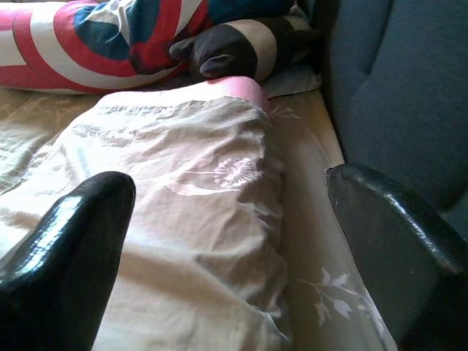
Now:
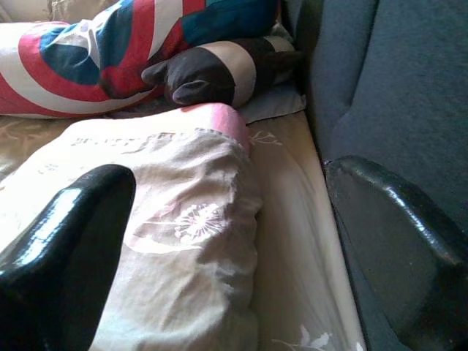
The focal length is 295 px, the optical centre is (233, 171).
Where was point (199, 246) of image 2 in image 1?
[238, 189]
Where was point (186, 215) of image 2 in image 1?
[223, 166]
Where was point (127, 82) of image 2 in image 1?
[154, 58]
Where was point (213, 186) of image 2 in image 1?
[245, 144]
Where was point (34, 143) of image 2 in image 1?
[65, 116]
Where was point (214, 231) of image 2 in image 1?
[249, 178]
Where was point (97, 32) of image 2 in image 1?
[127, 9]
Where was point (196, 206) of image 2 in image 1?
[231, 159]
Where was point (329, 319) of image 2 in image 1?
[347, 264]
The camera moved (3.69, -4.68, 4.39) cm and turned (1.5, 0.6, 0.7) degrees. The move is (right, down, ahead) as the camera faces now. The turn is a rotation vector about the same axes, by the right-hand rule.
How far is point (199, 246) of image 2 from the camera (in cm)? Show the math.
In image 1: (238, 189)
Lens distortion: small
Corrected for the turn = (238, 189) rotated by (-1.5, -0.6, -0.7) degrees = (235, 197)
Parallax in y = 197 − 246 = -49 px
Pixels from centre = 197 − 171 = 26 px
Depth = (focal length × move down − pixels from centre × move ahead) ÷ parallax = (295 × (-4.68) − 26 × 4.39) ÷ (-49) = (-1380.6 − 114.14) ÷ (-49) = -1494.74 ÷ (-49) = 30.5 cm
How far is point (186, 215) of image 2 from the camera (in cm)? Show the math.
In image 1: (223, 166)
Lens distortion: small
Corrected for the turn = (223, 166) rotated by (-1.5, -0.6, -0.7) degrees = (220, 174)
Parallax in y = 174 − 215 = -41 px
Pixels from centre = 174 − 171 = 3 px
Depth = (focal length × move down − pixels from centre × move ahead) ÷ parallax = (295 × (-4.68) − 3 × 4.39) ÷ (-41) = (-1380.6 − 13.17) ÷ (-41) = -1393.77 ÷ (-41) = 34.0 cm
